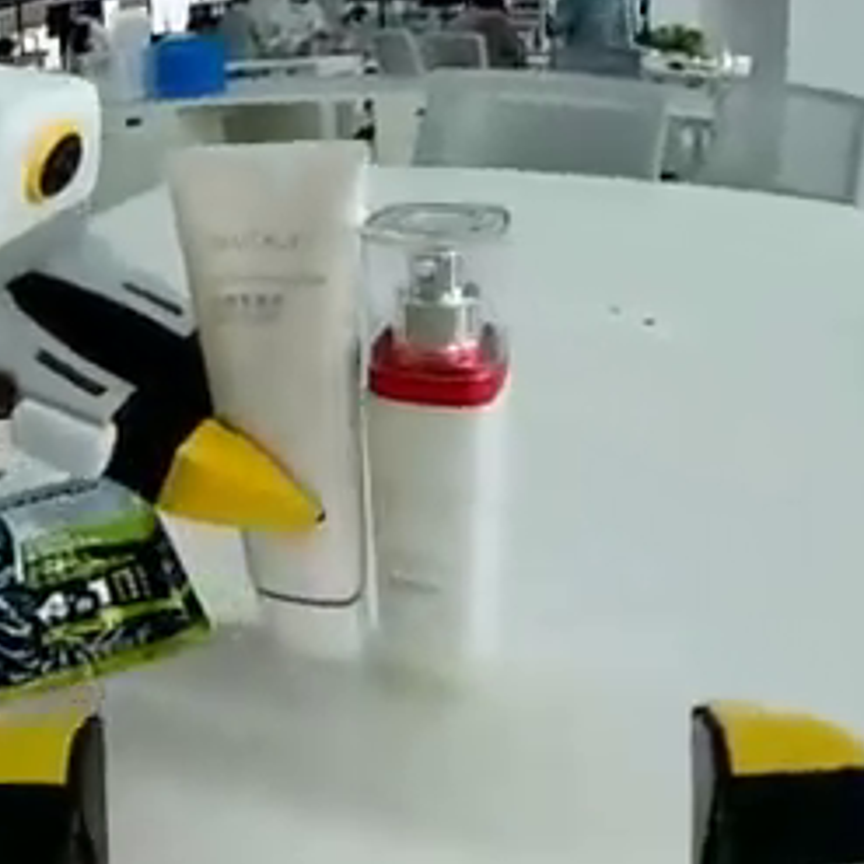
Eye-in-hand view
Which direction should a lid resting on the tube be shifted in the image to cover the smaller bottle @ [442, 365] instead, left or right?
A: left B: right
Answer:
B
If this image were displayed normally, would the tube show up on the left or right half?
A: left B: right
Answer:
A
